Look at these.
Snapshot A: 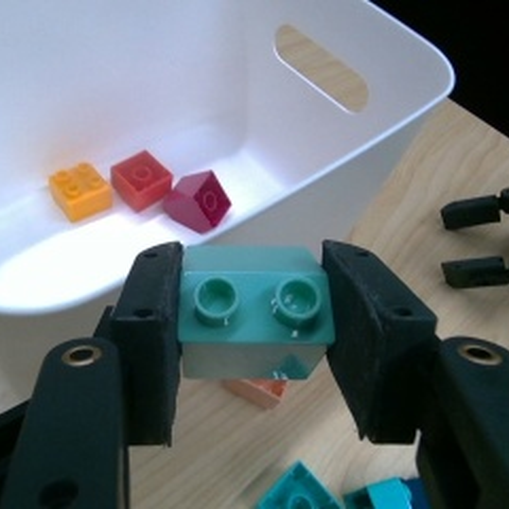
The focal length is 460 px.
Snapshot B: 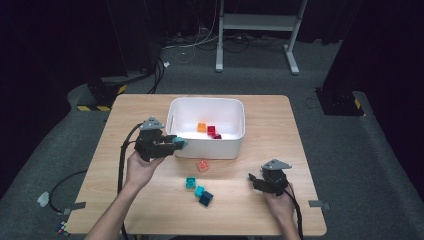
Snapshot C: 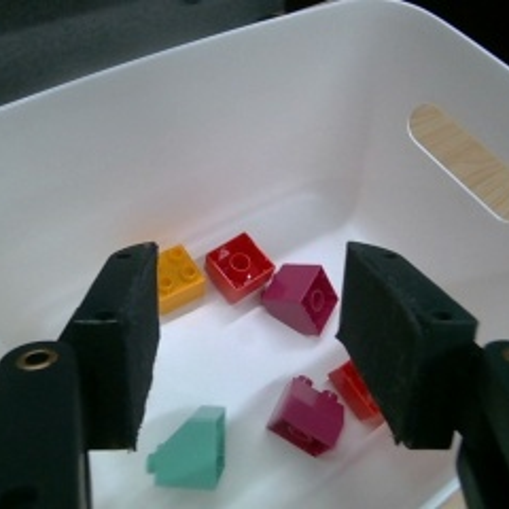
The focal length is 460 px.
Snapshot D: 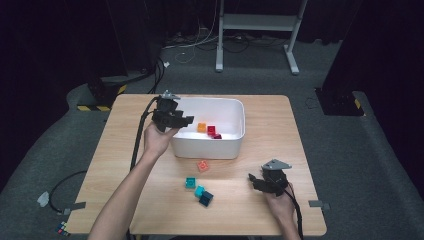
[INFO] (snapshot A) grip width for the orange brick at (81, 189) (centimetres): 3
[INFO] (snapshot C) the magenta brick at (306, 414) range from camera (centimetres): 24
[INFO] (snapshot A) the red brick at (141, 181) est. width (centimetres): 4
